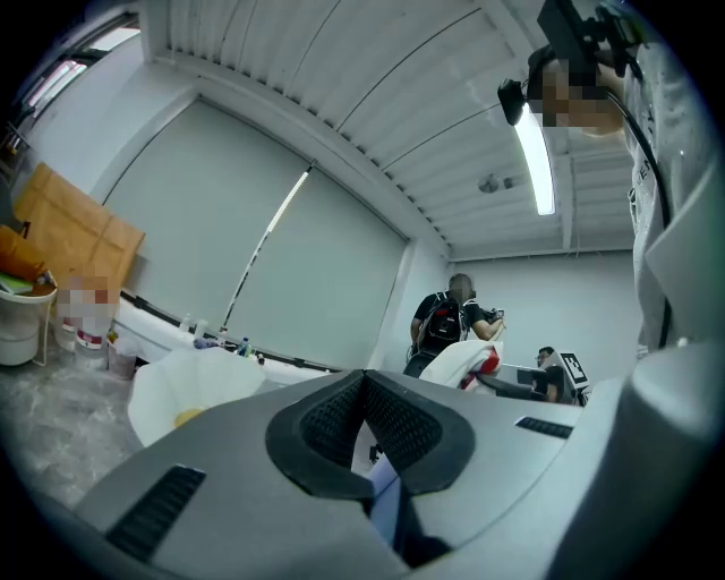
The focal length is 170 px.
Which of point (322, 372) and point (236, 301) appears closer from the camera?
point (236, 301)

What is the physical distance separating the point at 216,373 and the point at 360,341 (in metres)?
1.722

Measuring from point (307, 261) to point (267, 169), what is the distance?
1160 mm

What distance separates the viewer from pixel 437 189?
2102mm

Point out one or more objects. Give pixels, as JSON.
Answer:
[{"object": "seat", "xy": [187, 392]}]

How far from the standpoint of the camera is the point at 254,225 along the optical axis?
1504 millimetres

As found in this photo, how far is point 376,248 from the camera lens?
97.26 inches

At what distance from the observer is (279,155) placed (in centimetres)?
159.9

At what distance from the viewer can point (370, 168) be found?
2003 millimetres

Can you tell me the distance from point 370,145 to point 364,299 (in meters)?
2.029

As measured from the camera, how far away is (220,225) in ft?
4.275

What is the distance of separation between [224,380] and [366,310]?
70.61 inches

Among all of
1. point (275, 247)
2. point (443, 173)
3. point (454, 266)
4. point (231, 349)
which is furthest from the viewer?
point (454, 266)

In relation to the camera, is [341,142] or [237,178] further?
[341,142]

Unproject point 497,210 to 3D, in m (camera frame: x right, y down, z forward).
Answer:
(1.937, -1.113, 1.958)

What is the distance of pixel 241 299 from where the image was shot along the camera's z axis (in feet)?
4.721

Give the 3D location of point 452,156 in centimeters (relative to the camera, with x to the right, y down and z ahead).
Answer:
(103.3, -151.2, 155.7)

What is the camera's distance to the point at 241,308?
4.718 feet
